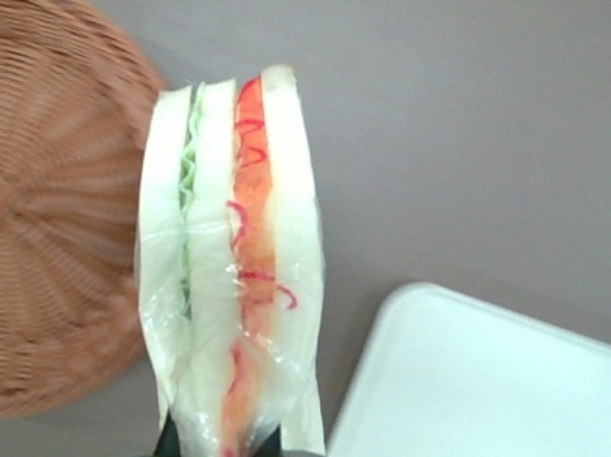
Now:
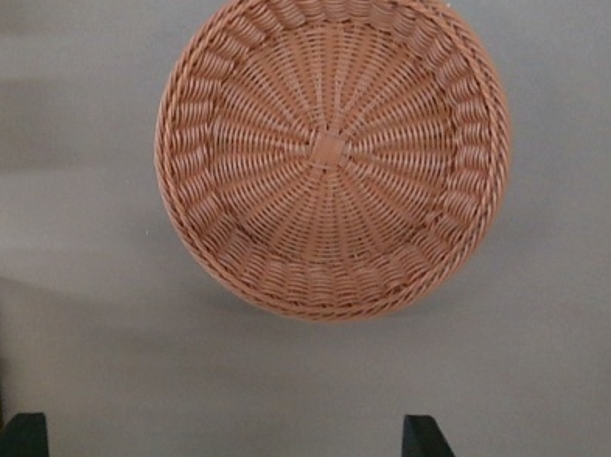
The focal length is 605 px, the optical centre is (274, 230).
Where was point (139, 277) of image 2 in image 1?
out of view
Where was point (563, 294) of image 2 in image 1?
hidden
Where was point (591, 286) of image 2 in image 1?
hidden
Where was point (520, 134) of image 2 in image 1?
hidden
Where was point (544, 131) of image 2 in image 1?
hidden
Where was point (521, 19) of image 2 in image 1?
hidden
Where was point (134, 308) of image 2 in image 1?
out of view
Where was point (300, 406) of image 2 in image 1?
out of view
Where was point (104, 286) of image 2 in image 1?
out of view
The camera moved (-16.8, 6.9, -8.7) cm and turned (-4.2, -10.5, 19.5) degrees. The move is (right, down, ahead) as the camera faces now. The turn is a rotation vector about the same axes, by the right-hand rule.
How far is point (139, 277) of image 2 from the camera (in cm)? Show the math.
Same point in image 1: out of view, so can't triangulate
Depth ≈ 60.1 cm
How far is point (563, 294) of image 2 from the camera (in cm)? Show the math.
Same point in image 1: hidden, so can't triangulate
Depth ≈ 56.1 cm
